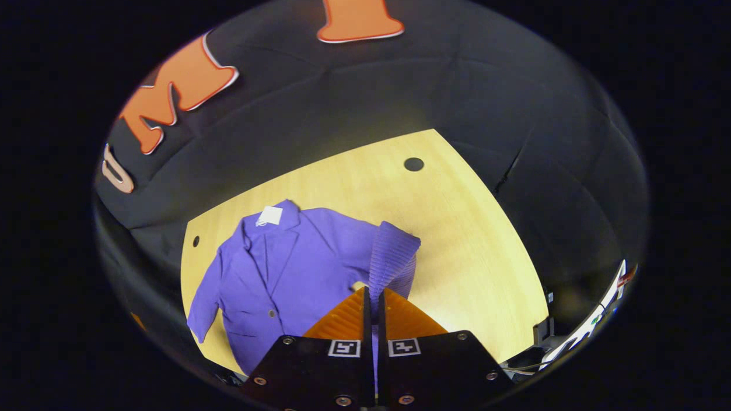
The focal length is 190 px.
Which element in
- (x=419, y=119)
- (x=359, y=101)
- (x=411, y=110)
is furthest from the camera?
(x=419, y=119)

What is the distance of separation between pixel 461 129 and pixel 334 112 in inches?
16.88

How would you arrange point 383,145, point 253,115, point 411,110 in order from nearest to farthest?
point 253,115 → point 411,110 → point 383,145

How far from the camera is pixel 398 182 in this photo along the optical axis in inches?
18.34

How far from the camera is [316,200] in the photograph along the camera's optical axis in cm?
48.6

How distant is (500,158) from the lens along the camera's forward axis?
0.626 meters

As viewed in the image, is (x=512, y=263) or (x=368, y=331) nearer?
(x=368, y=331)

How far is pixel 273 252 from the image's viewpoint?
0.398 meters

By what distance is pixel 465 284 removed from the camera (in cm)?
29.0

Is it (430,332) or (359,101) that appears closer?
(430,332)

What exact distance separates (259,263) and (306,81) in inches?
18.47

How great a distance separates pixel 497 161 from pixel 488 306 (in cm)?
67.1

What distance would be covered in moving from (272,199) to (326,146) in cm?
24.0

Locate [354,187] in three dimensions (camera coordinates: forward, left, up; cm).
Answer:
(48.6, 2.9, 5.3)

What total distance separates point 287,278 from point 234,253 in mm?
207

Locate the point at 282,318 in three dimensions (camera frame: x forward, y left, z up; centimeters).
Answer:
(29.3, 17.1, -26.0)

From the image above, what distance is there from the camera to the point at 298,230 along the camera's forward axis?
42.8cm

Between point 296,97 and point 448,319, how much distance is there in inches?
22.72

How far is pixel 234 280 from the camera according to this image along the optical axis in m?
0.354

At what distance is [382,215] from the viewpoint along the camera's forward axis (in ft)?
1.375

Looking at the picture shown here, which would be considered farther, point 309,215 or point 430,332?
point 309,215

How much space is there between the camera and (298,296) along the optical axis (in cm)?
31.8

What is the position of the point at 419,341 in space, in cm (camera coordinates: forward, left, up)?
(6.0, -2.4, -6.7)
